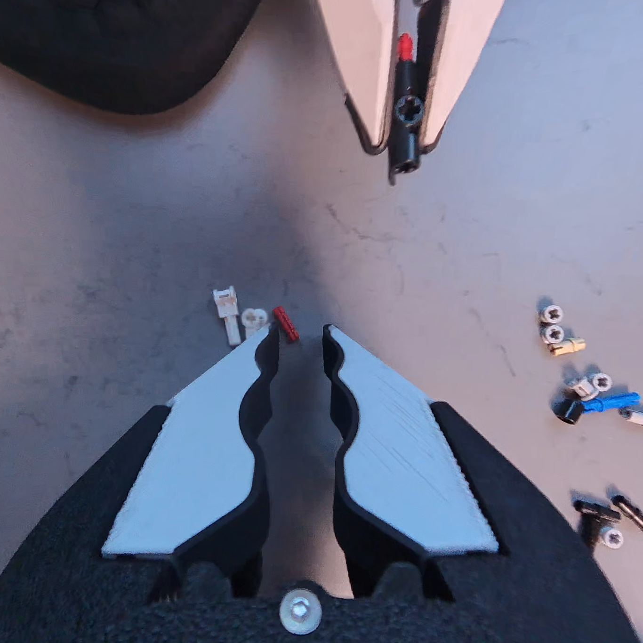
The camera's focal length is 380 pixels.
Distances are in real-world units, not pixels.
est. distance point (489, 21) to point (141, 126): 5.5 inches
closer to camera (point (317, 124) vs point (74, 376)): point (74, 376)
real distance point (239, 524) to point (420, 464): 1.5 inches
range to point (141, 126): 6.8 inches
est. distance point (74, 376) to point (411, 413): 5.4 inches
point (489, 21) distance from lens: 3.8 inches
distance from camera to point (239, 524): 2.5 inches
